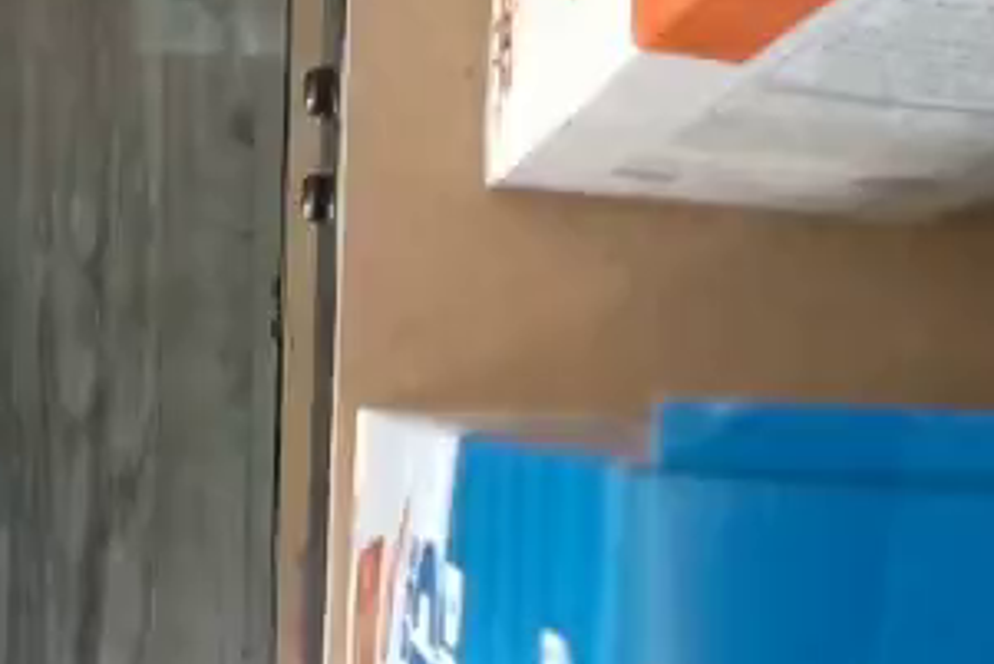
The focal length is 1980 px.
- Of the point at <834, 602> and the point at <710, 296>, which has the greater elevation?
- The point at <834, 602>
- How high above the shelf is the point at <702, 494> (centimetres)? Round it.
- 21 cm
